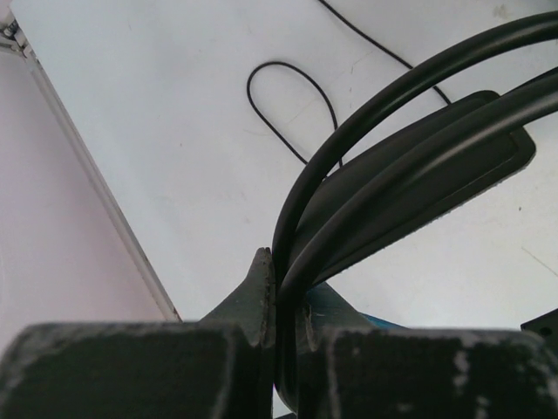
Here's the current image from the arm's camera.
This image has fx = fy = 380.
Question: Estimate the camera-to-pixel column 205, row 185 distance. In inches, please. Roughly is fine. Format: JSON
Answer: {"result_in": 19}

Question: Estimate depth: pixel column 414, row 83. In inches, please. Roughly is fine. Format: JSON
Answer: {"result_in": 4}

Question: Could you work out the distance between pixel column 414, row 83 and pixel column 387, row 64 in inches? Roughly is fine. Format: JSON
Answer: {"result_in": 12}

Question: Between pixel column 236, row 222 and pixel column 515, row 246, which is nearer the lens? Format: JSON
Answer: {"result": "pixel column 515, row 246"}

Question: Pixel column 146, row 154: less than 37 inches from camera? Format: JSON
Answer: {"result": true}

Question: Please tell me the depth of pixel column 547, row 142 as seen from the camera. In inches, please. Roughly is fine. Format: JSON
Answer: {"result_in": 13}

